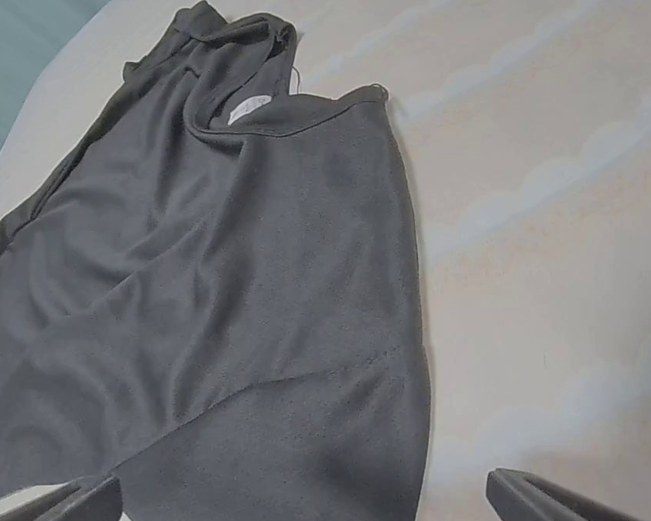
From the lens, point x=152, y=44 is about forty-eight centimetres away.
The z-distance from the camera to point x=135, y=285 is twenty-three centimetres.
The distance between the lens and point x=372, y=457 is thirteen centimetres.
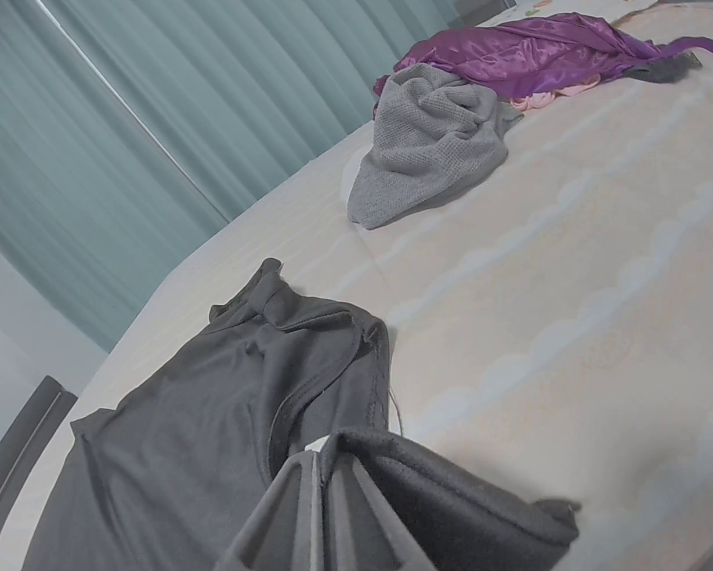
From the lens, point x=173, y=341 is about forty-three centimetres away.
The z-distance from the camera to point x=228, y=42 is one hundred nine centimetres.
The distance between the lens and point x=359, y=57 is one hundred twenty-two centimetres.
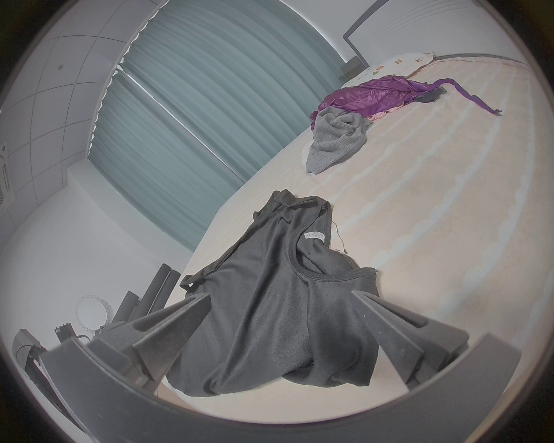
From the lens, point x=151, y=214 is about one hundred ninety-five centimetres away.
The z-distance from the camera to point x=177, y=196 is one hundred eighty centimetres.
The distance between the lens and point x=374, y=224 is seventeen centimetres.
